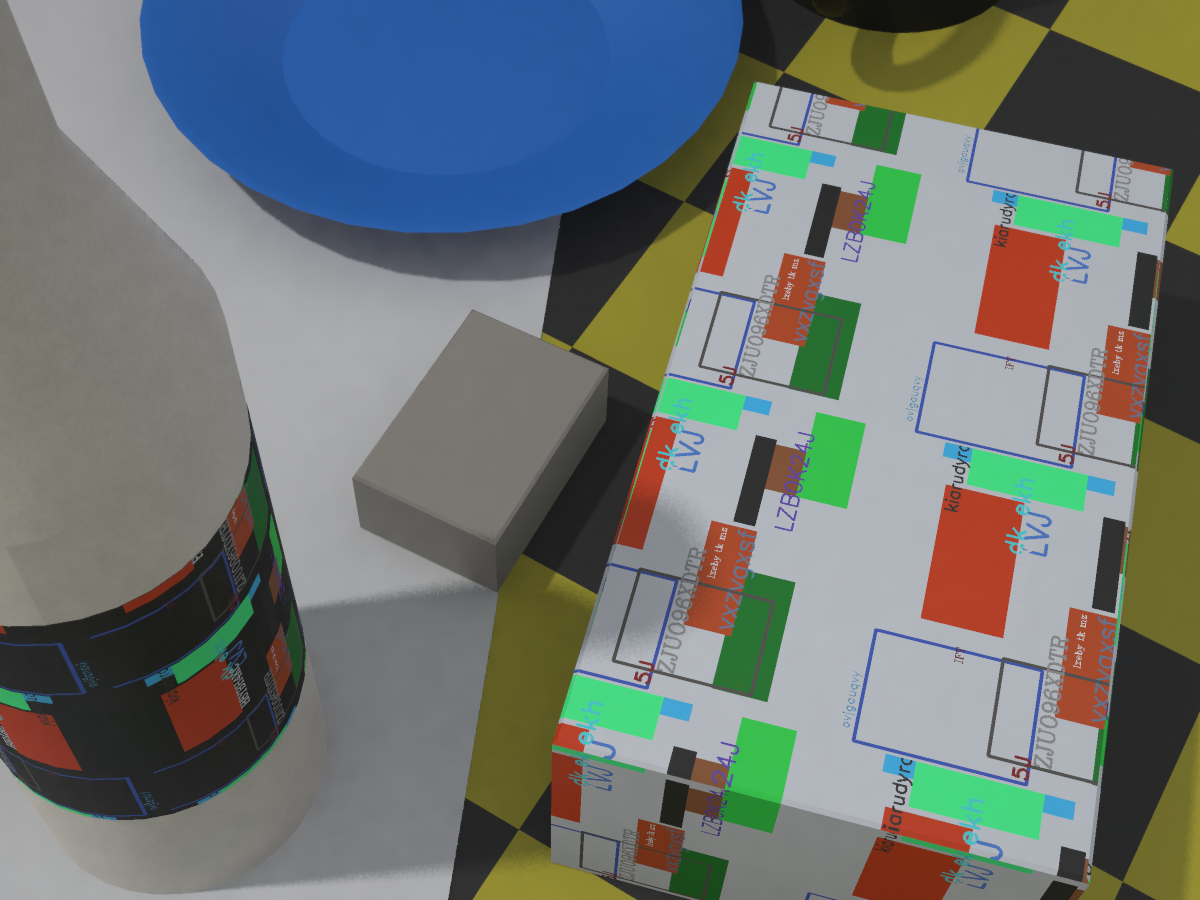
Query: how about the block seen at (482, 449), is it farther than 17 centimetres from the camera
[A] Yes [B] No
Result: [A] Yes
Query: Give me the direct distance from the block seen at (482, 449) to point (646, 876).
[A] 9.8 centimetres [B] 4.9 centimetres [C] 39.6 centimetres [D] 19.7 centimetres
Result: [A] 9.8 centimetres
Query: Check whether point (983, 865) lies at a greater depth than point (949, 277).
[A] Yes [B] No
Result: [B] No
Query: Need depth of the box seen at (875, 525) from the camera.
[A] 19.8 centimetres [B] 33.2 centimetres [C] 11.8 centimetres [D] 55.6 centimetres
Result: [B] 33.2 centimetres
